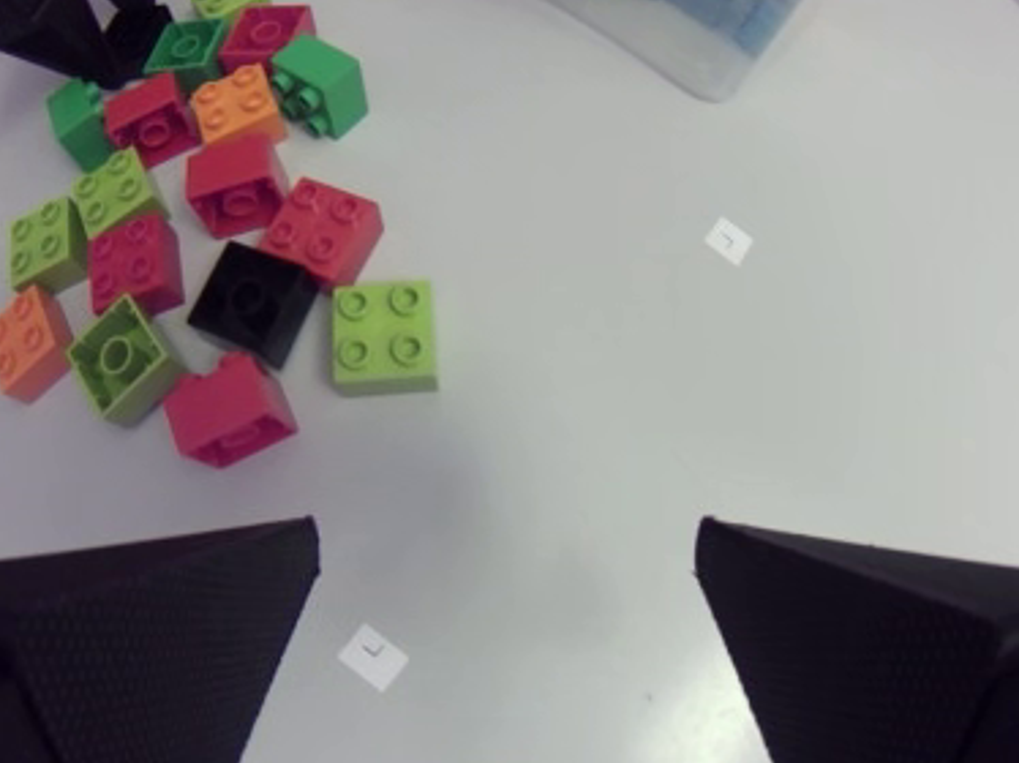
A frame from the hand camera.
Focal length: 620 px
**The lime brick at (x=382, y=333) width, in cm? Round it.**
3

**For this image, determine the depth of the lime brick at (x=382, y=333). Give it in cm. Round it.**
19

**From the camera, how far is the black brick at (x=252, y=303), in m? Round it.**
0.19

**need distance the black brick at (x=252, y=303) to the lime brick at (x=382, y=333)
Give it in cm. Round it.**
5

